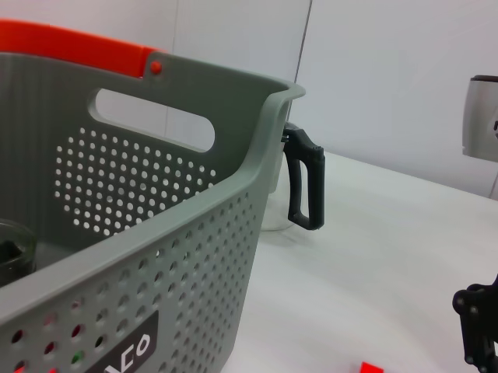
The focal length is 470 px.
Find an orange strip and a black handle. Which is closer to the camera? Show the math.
Orange strip: at (36, 39), depth ≈ 37.0 cm
Black handle: at (299, 149), depth ≈ 49.0 cm
Depths: 37.0 < 49.0
Closer to the camera: orange strip
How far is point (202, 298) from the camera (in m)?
0.235
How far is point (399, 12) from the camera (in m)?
0.792
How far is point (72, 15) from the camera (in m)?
0.474
